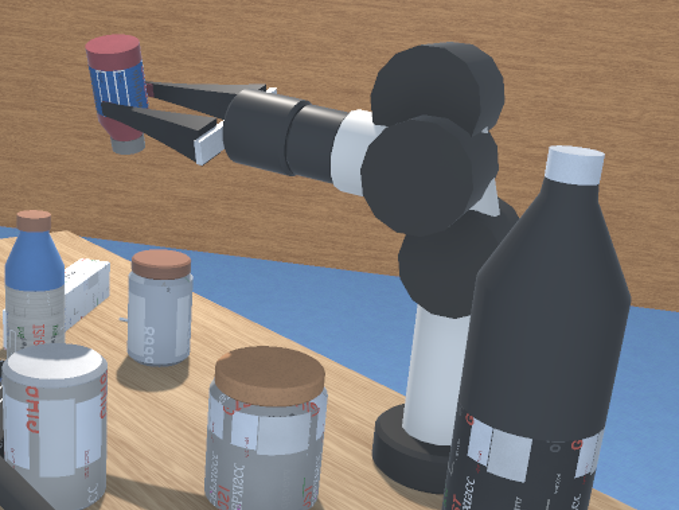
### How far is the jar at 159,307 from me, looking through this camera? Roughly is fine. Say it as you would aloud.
ninety-one centimetres

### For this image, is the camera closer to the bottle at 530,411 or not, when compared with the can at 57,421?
yes

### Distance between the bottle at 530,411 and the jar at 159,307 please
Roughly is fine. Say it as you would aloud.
forty-nine centimetres

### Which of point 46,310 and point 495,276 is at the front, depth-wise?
point 495,276

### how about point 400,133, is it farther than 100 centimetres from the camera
no

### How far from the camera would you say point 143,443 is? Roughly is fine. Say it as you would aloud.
seventy-eight centimetres

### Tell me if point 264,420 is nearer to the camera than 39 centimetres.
no

